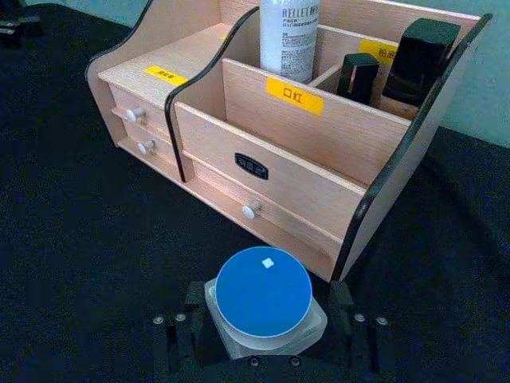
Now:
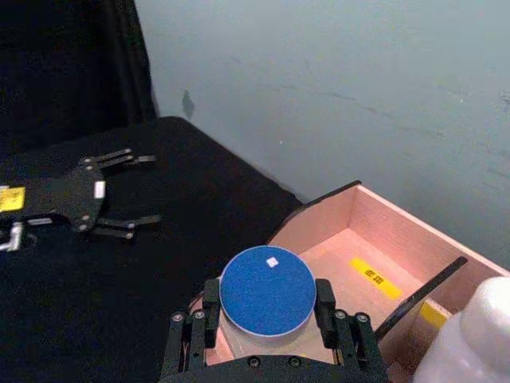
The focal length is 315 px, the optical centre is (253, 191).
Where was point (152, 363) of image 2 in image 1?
[70, 157]
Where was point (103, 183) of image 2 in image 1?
out of view
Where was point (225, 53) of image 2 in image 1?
out of view
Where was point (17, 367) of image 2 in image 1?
out of view
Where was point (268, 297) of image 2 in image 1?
moved
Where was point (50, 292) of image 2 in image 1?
out of view
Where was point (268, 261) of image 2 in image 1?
moved
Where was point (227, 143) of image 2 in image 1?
[111, 15]
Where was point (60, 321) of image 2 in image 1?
out of view
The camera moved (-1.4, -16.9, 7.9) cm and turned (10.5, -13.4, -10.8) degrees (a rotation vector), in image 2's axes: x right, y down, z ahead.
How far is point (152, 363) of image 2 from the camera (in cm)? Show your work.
Same point in image 1: (70, 157)
Lens distortion: small
With the camera's turn undone = (70, 157) rotated by (-10.5, 13.4, 10.8) degrees = (162, 192)
Shift in y = 192 - 363 = -171 px
Pixels from centre = 192 - 191 = 1 px
Depth = (focal length * move down - pixels from centre * move ahead) / shift = (315 * (-16.9) - 1 * 7.9) / (-171) = (-5323.5 - 7.9) / (-171) = -5331.4 / (-171) = 31.2 cm
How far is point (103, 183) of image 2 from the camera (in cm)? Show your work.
Same point in image 1: out of view, so can't triangulate
Depth by eye ≈ 31.3 cm
